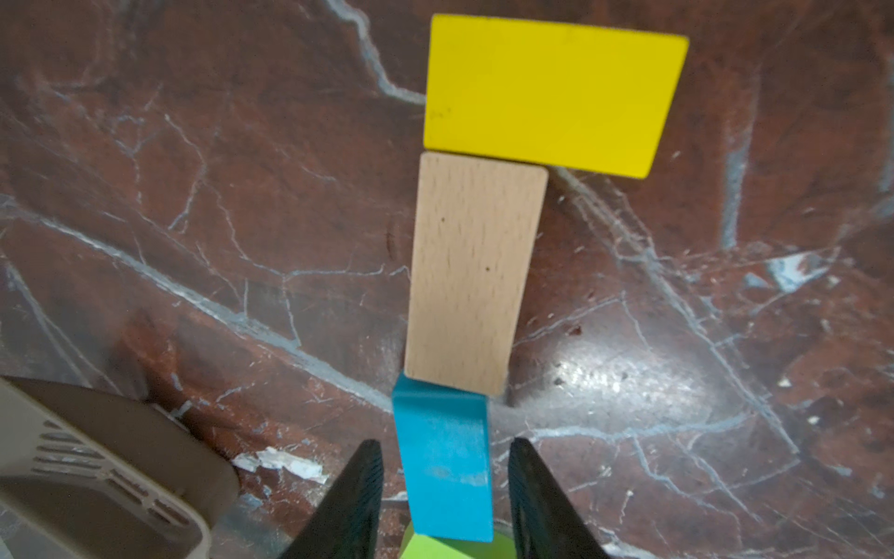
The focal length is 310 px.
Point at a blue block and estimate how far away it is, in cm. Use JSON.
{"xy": [443, 460], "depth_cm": 10.0}
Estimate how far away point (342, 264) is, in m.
0.100
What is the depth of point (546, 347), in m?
0.099
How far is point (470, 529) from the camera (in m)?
0.109
